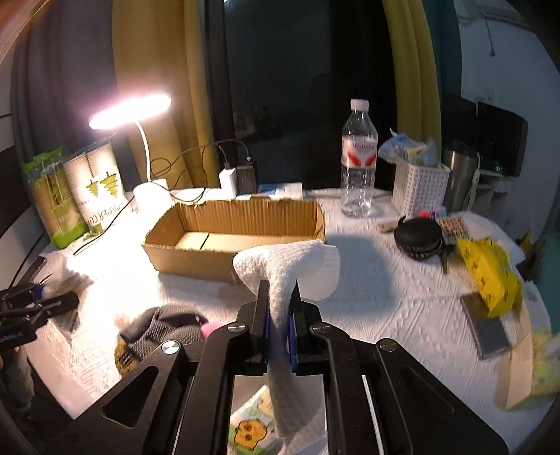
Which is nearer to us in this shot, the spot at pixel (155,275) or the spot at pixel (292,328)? the spot at pixel (292,328)
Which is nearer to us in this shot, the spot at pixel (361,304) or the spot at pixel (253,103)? the spot at pixel (361,304)
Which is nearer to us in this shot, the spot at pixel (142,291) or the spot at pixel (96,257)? the spot at pixel (142,291)
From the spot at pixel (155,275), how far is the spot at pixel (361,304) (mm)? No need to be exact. approx. 313 millimetres
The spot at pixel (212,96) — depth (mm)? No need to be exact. approx. 687 millimetres
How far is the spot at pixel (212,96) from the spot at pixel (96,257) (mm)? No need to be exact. approx. 682 millimetres
